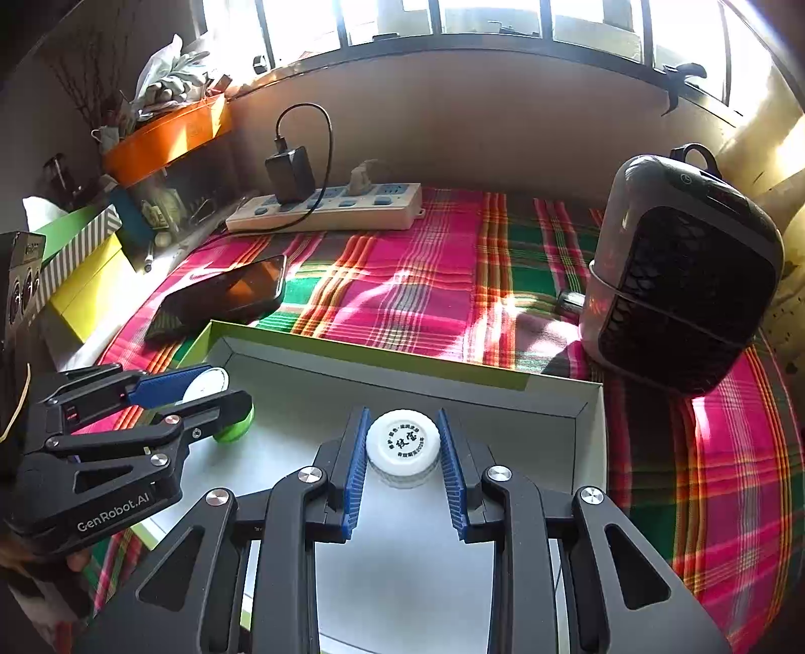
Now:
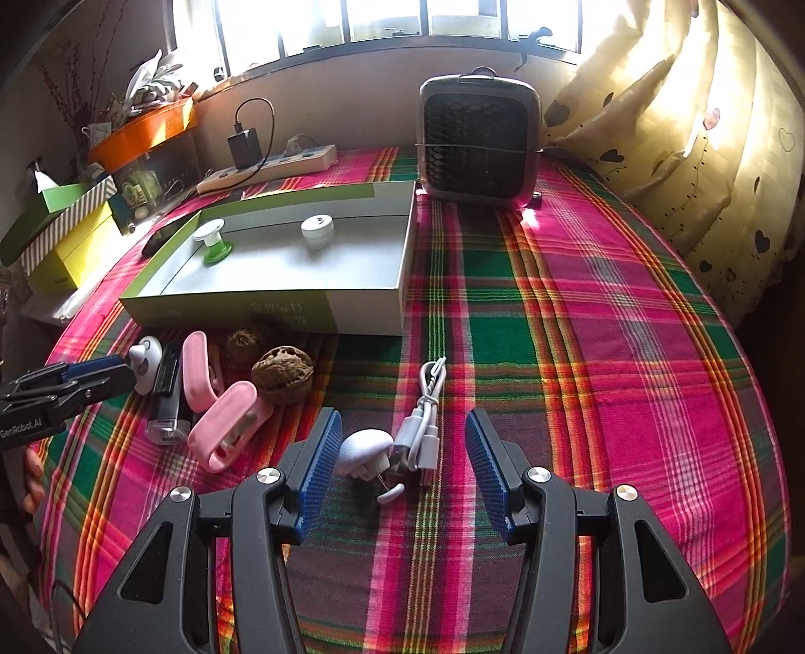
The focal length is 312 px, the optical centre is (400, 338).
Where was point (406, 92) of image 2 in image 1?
[521, 115]
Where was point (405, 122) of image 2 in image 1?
[515, 157]
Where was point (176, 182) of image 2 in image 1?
[206, 202]
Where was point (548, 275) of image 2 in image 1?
[703, 544]
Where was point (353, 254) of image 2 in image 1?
hidden
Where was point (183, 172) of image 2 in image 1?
[216, 188]
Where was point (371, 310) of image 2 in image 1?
out of view
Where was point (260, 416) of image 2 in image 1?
out of view
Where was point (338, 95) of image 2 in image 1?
[423, 106]
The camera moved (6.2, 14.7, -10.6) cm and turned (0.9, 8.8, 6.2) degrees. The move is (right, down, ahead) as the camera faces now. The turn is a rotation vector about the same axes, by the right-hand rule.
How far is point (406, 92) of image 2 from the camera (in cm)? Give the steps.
Same point in image 1: (521, 115)
Lens distortion: too large to triangulate
Depth by eye ≈ 42.1 cm
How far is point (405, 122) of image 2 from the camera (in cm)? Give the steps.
Same point in image 1: (515, 157)
Lens distortion: too large to triangulate
Depth by eye ≈ 46.4 cm
